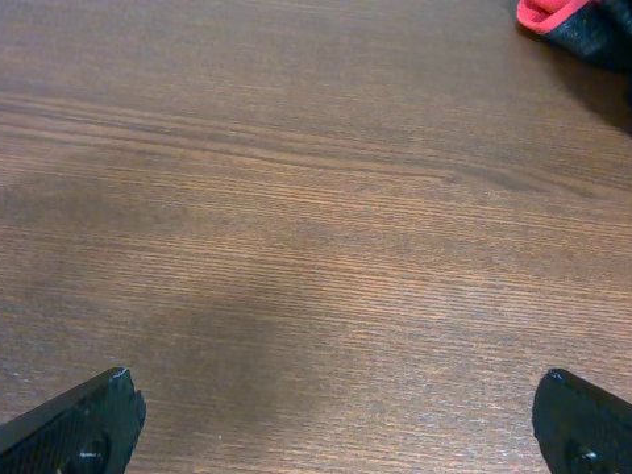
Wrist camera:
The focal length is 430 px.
- distance between the spot at (566, 127) and the spot at (112, 26) (centimetres): 35.1
- camera-to-spot at (8, 74) distance (centimetres): 30.1
- dist the spot at (385, 298) to the spot at (8, 74) (centimetres): 29.7
